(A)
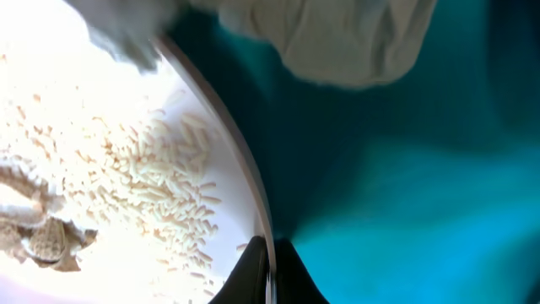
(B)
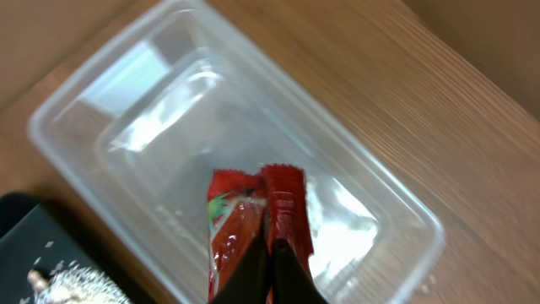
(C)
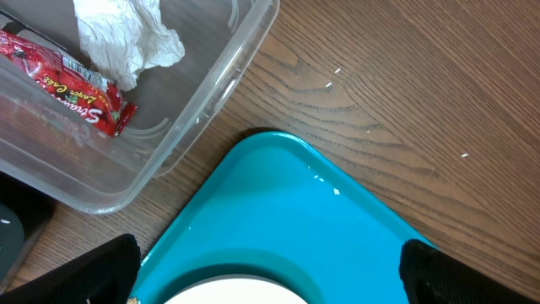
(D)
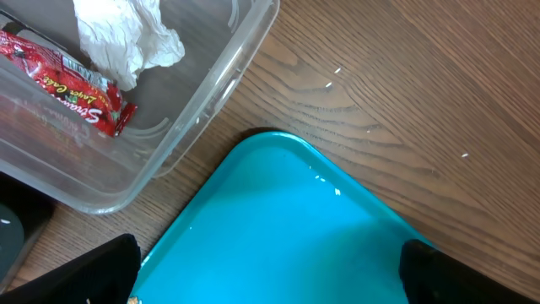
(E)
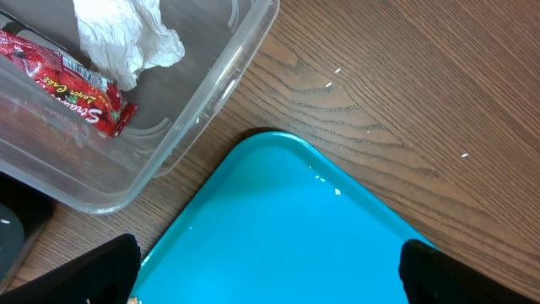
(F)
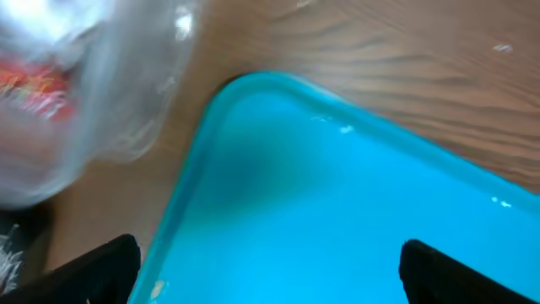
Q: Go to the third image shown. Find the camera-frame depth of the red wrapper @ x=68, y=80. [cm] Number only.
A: 18.9
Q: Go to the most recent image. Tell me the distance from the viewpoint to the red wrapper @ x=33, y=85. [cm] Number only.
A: 18.2
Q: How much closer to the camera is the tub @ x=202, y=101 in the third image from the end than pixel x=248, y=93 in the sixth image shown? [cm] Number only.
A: 7.6
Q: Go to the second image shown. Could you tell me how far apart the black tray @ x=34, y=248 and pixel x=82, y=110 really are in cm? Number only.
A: 16.3
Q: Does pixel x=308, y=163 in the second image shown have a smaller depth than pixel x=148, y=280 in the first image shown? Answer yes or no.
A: no
